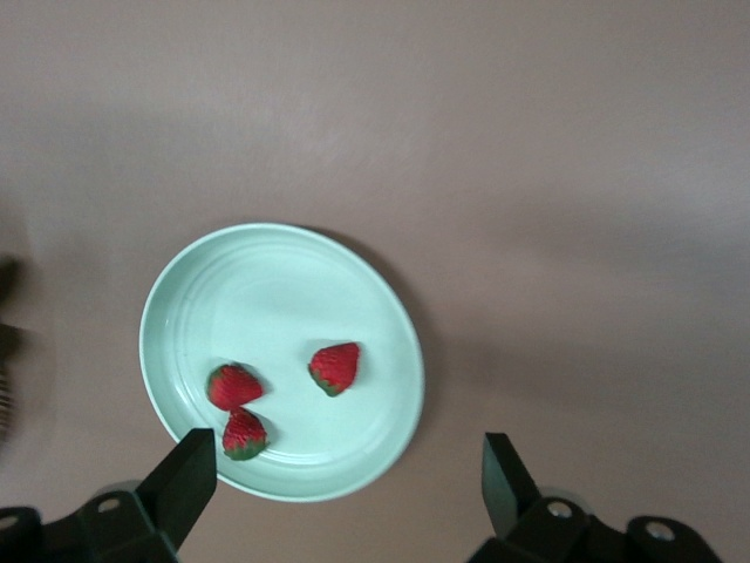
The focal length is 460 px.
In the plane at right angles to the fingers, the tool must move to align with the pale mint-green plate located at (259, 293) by 7.3 cm to the left and 4.4 cm up.
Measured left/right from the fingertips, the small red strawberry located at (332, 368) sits 2.0 cm to the left.
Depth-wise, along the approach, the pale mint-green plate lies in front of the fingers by 15.7 cm.
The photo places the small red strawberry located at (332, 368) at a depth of 29.2 cm.
